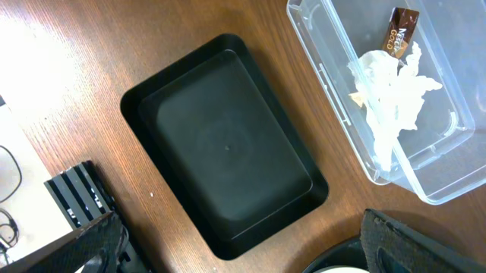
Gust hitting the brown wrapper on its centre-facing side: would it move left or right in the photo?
Right.
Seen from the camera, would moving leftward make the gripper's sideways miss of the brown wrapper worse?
Yes.
